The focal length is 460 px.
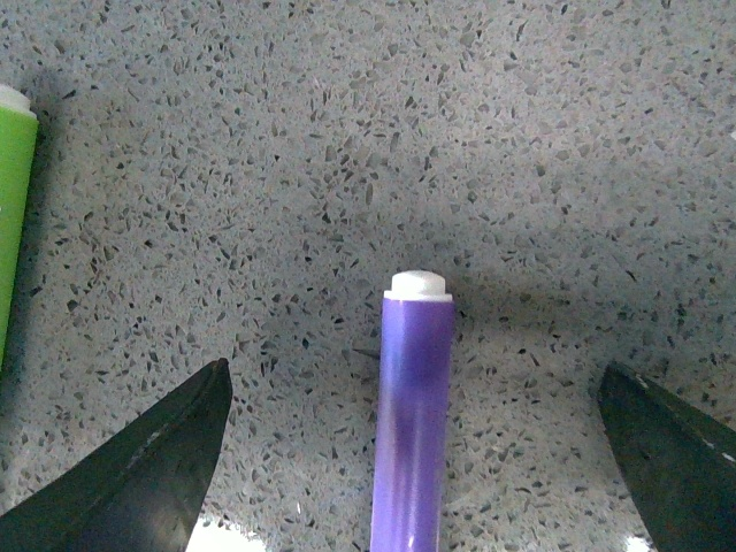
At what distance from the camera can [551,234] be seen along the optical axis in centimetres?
10.3

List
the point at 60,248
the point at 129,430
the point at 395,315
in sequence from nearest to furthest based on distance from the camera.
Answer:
the point at 129,430, the point at 395,315, the point at 60,248

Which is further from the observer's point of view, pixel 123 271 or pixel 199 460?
pixel 123 271

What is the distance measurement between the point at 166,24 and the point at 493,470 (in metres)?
0.13

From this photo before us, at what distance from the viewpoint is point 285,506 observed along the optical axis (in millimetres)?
110

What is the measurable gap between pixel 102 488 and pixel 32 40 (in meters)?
0.12

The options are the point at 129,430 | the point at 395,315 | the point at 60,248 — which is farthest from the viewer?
the point at 60,248

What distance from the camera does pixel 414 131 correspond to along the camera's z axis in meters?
0.11

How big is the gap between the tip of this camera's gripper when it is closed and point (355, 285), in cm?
2.5

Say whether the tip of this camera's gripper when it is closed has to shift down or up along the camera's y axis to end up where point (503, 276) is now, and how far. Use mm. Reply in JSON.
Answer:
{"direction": "up", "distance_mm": 23}

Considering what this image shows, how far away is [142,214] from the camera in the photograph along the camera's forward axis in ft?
0.37

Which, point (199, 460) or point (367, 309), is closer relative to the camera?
point (199, 460)

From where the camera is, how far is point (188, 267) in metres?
0.11

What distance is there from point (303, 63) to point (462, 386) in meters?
0.09

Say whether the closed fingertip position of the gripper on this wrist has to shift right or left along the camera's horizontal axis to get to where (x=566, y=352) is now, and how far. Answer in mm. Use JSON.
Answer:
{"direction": "right", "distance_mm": 36}

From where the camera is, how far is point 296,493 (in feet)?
0.36

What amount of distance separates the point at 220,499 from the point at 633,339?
0.343 feet

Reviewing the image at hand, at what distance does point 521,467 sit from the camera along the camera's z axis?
0.341ft

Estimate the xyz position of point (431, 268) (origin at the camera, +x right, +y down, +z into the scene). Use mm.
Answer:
(15, -3, 107)

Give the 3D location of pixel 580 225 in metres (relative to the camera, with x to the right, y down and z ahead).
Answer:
(0.047, -0.013, 0.102)

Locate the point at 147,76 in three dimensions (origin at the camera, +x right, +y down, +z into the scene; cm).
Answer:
(-5.5, -5.2, 11.4)

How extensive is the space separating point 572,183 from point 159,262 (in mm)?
100

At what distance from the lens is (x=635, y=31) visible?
0.336ft

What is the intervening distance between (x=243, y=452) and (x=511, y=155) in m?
0.10

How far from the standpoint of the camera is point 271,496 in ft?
0.36

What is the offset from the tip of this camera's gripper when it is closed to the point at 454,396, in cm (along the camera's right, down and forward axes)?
(1.1, 0.5, 0.5)

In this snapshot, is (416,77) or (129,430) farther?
(416,77)
